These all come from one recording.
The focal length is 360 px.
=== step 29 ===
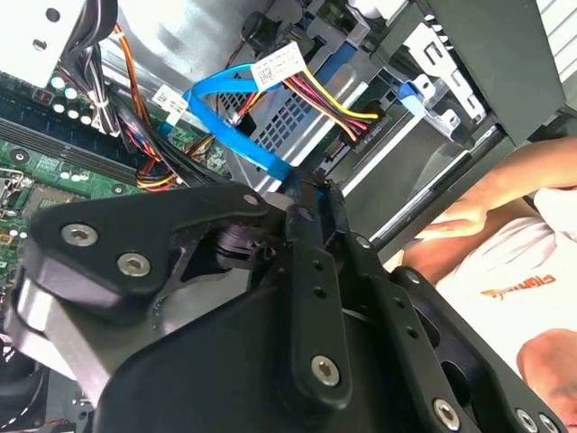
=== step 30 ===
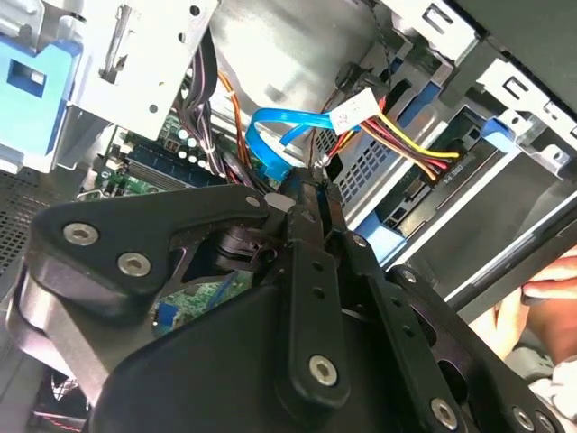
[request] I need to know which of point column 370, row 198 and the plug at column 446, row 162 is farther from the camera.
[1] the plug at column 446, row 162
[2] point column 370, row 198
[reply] 2
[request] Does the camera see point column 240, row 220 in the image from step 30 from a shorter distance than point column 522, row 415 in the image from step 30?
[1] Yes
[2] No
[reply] 2
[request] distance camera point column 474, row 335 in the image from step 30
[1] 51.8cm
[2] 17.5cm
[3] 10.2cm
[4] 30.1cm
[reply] 3
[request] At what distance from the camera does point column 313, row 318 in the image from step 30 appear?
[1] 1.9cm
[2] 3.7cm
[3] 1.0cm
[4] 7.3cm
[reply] 4
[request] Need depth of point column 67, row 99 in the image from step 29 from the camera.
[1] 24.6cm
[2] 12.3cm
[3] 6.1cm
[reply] 1
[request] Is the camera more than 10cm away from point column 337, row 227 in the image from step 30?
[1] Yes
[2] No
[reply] 1
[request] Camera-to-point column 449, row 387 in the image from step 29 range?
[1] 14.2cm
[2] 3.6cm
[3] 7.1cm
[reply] 3
